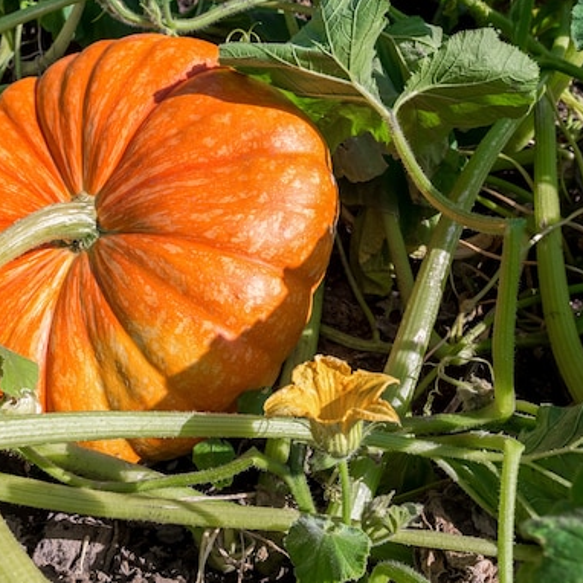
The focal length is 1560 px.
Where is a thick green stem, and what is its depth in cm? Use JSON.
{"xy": [135, 505], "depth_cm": 107.2}
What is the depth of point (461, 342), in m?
1.241
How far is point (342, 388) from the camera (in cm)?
96.4
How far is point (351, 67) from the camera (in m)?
1.122
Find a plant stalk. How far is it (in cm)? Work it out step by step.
Position in the image: (554, 263)
Endpoints: (536, 104), (576, 400)
Apparent size = √((576 − 536)² + (400 − 104)²) = 299 px
Actual size ≈ 23.7 cm
Depth = focal length × actual size / apparent size = 1560 × 23.7 / 299 = 123.7 cm
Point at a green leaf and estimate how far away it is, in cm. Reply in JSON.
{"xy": [557, 452], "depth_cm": 100.9}
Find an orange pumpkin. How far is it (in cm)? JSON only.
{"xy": [157, 223], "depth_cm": 117.1}
